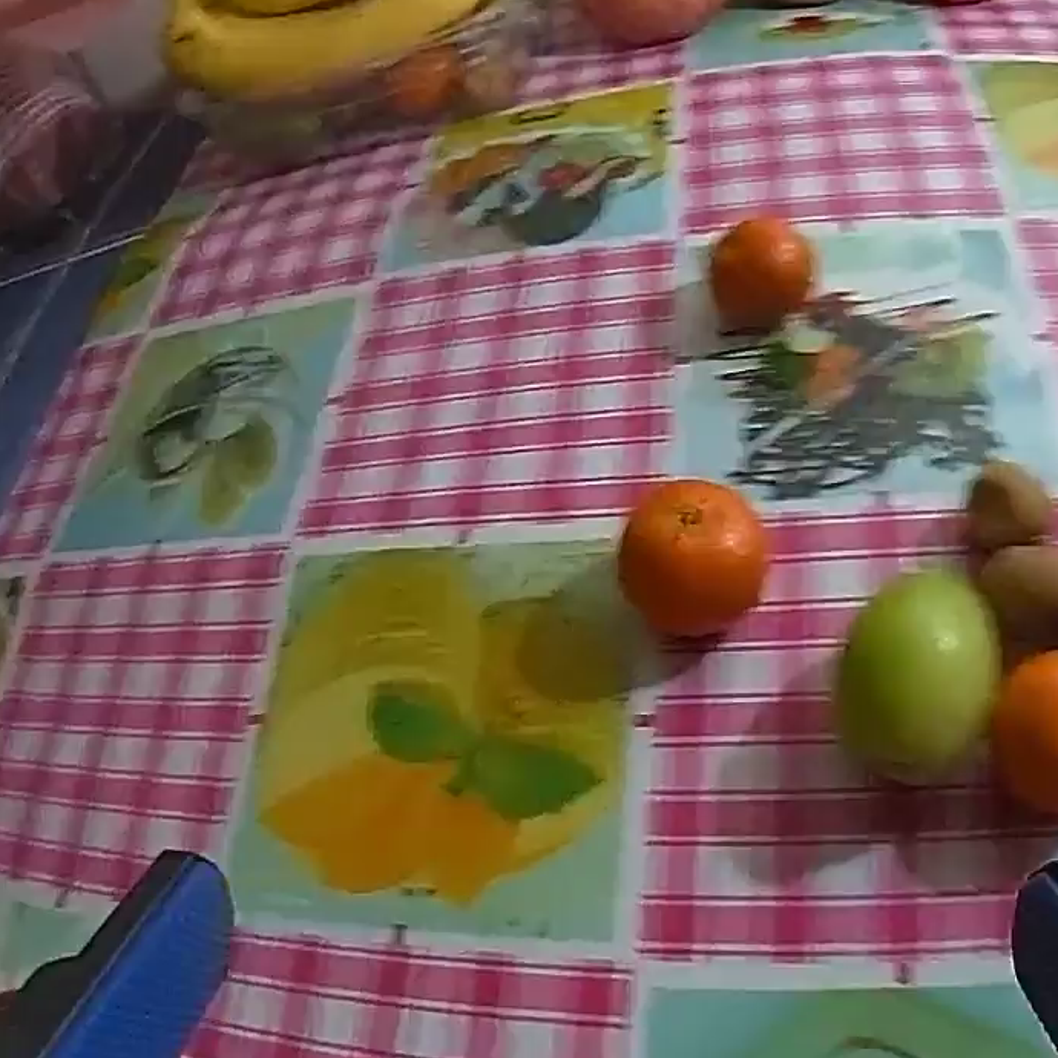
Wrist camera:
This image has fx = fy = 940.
Distance of the green fruit near (917, 669) from the lens, in millimeters? Roughly is fine. Just the number.
=> 196
How wide is the orange near (695, 545), for grasping purposes, in millimeters? Roughly is fine. Just the number.
=> 37
How far is the green fruit near (917, 669) to the orange near (695, 545), in millimeters? Roughly is fine. Just the number.
=> 62
